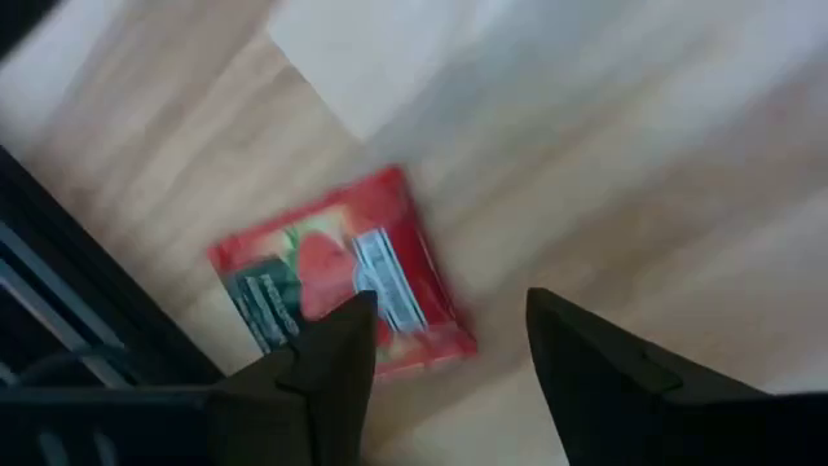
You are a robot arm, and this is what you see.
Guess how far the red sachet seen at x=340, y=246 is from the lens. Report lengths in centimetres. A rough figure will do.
Roughly 14 centimeters.
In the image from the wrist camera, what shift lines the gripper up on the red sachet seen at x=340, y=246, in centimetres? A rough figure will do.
Left by 3 centimeters, then up by 1 centimeter.
